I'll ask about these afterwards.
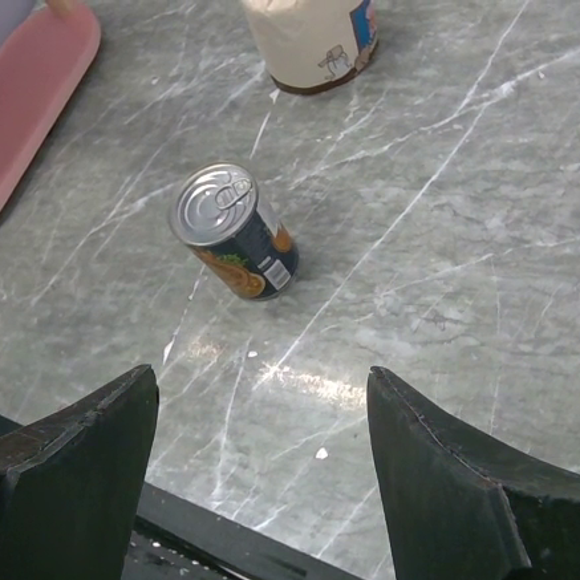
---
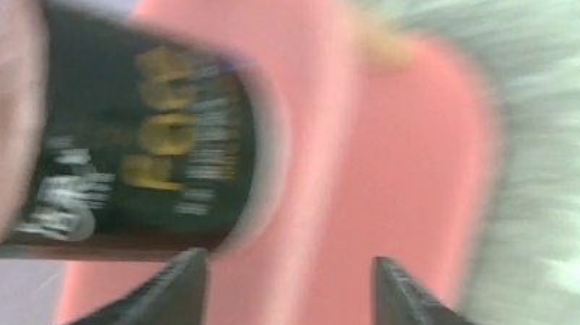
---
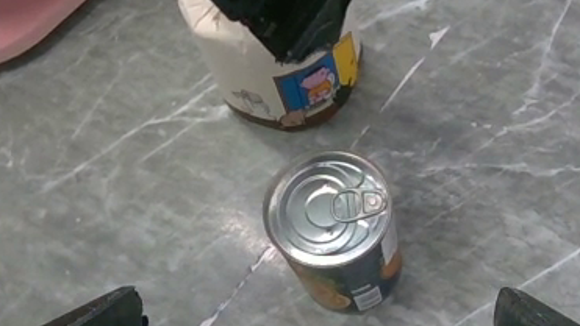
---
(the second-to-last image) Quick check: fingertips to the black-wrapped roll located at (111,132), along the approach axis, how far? 5.8 cm or so.
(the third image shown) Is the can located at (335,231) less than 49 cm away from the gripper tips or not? Yes
